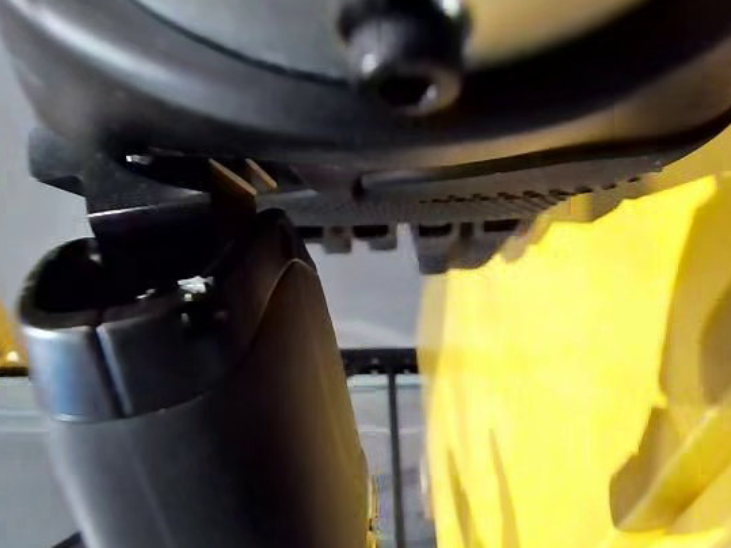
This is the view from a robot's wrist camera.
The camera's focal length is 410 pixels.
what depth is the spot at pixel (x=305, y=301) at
0.07 meters
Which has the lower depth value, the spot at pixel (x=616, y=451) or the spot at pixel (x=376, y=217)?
The spot at pixel (x=376, y=217)
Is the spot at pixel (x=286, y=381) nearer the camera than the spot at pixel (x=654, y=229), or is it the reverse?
The spot at pixel (x=286, y=381)
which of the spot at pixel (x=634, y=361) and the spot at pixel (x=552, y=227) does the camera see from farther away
The spot at pixel (x=552, y=227)
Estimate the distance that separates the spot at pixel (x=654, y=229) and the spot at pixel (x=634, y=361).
0.04 meters
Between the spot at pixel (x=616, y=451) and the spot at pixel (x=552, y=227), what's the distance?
0.08 meters
